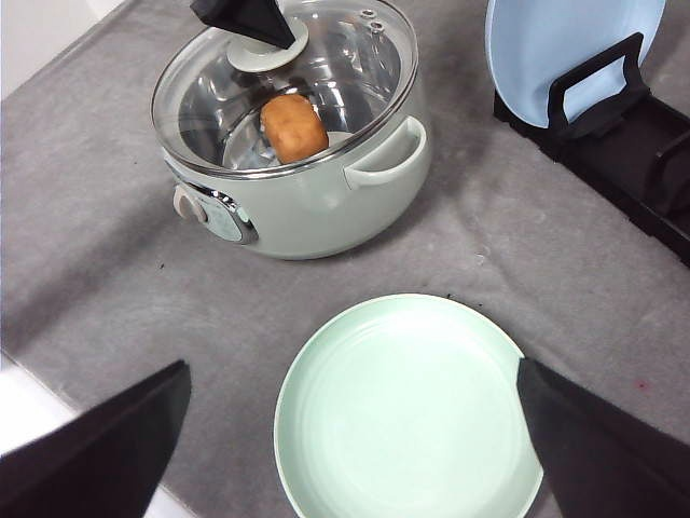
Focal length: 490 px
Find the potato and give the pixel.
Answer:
(294, 127)
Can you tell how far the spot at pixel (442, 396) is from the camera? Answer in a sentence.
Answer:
The picture puts the spot at pixel (442, 396) at a depth of 378 mm.
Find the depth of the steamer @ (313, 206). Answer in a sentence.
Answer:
Looking through the camera, the steamer @ (313, 206) is about 390 mm away.
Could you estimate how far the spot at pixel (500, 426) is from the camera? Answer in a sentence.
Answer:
The spot at pixel (500, 426) sits 359 mm from the camera.
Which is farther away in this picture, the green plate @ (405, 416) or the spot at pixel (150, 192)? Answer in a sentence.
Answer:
Comparing the green plate @ (405, 416) with the spot at pixel (150, 192), the object at greater depth is the spot at pixel (150, 192).
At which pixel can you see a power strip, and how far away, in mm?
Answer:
I can't answer that: there isn't a power strip in the photo.
